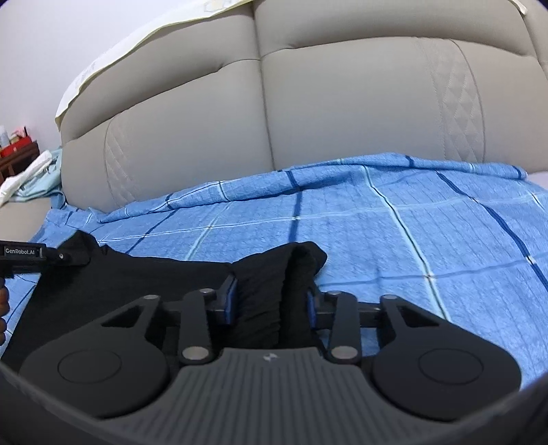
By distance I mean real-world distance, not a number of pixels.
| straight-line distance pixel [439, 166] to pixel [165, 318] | 14.7 in. |
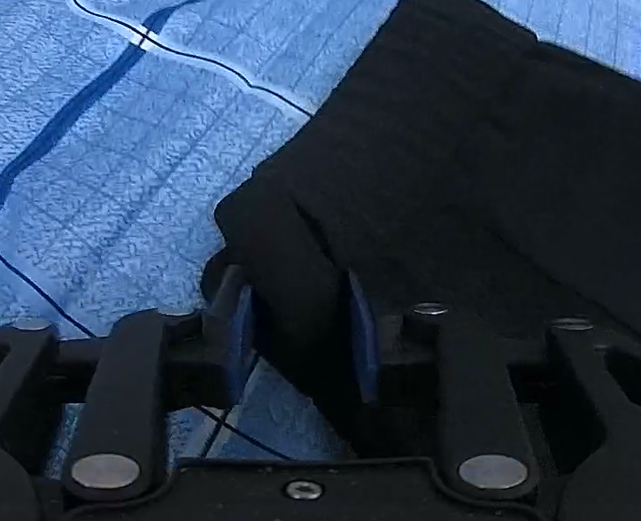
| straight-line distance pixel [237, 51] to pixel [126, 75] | 1.8 in. |
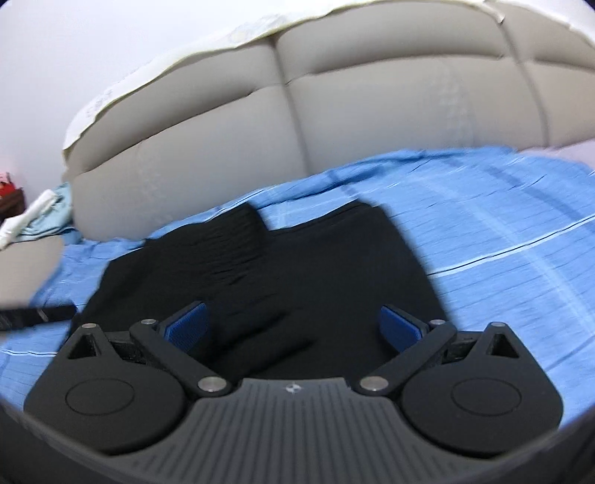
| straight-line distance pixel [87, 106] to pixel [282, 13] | 23.7 in. |
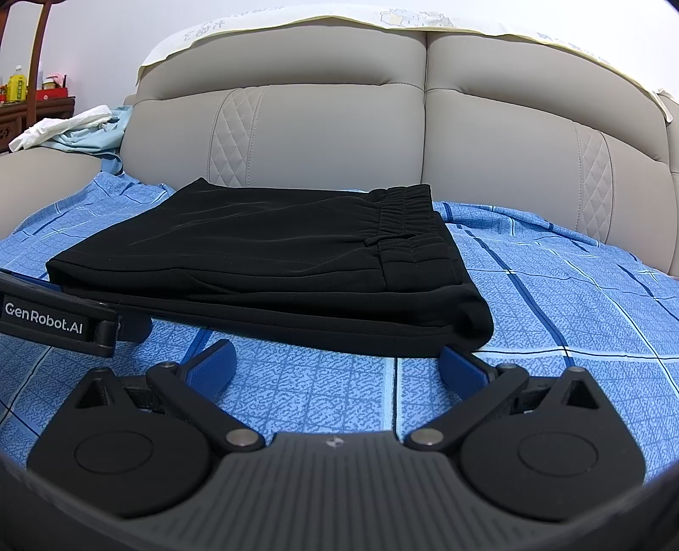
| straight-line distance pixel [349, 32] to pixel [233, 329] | 22.8 in. |
